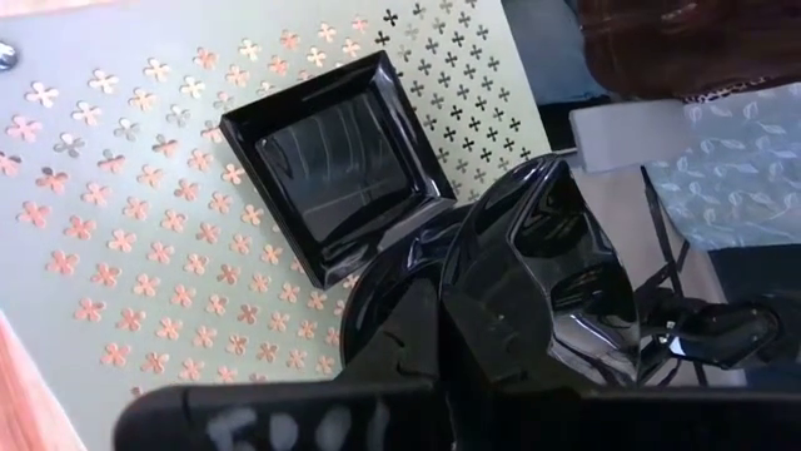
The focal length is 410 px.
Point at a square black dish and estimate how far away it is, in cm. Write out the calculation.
Location: (329, 143)
Edges: (298, 84), (394, 243)
Span in the image = √((394 - 298)² + (243 - 84)²) = 186 px
Physical span ≈ 6.3 cm
Depth = focal length · physical span / span in the image = 410 · 6.3 / 186 = 13.9 cm
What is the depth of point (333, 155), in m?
0.143
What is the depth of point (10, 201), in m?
0.114
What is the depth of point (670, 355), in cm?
46.7
